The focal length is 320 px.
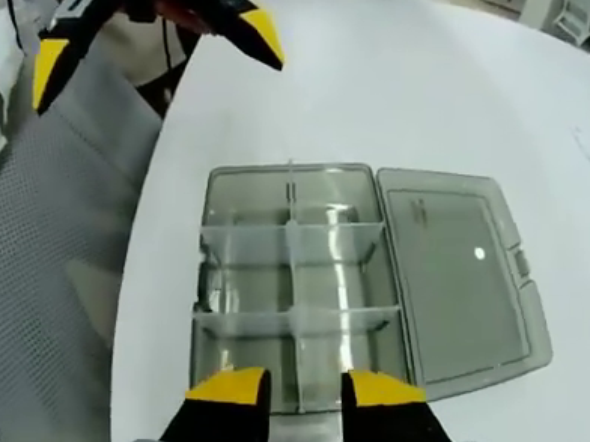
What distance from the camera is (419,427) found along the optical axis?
0.218 feet

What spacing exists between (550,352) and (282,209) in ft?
0.780

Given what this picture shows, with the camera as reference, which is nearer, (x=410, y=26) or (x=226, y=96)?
(x=226, y=96)

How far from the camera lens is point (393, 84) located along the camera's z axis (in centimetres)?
36.3

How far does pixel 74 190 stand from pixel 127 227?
65 millimetres

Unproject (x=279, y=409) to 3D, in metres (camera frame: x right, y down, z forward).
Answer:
(-0.011, 0.119, 0.176)

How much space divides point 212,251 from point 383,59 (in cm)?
36.6

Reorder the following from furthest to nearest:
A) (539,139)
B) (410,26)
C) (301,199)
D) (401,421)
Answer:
(410,26), (539,139), (301,199), (401,421)

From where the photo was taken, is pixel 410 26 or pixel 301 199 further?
pixel 410 26

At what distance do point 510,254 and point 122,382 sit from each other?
12.04 inches

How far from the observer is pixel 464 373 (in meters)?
0.160

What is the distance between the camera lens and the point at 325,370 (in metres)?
0.190

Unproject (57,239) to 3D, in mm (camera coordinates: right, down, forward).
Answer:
(-188, 13, 201)

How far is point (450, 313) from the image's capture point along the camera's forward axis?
0.184 metres

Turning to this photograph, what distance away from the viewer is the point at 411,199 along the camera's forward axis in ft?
0.756

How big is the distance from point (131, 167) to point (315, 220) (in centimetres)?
19.4

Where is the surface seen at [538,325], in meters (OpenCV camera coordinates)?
(0.174, 0.075, 0.171)

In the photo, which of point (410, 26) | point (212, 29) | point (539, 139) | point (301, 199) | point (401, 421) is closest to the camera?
point (401, 421)

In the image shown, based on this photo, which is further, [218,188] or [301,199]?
[301,199]

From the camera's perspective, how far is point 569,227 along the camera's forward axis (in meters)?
0.248

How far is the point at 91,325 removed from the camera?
20.1 centimetres

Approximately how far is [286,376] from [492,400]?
0.501ft

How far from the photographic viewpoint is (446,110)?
339mm
